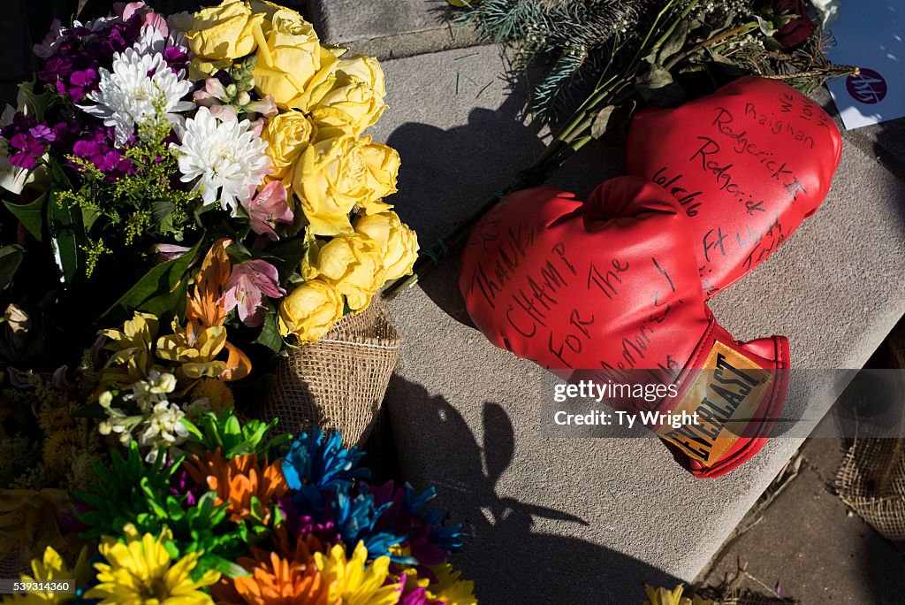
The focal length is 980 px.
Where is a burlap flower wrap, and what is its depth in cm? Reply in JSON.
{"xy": [337, 377], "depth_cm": 77.2}
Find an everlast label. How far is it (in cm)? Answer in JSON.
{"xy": [718, 405], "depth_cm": 82.7}
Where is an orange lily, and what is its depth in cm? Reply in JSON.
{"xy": [213, 308], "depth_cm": 66.1}
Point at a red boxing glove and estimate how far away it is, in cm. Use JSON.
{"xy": [622, 312], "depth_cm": 79.7}
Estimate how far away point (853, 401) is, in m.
1.135
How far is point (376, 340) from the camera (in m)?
0.797
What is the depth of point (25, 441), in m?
0.666
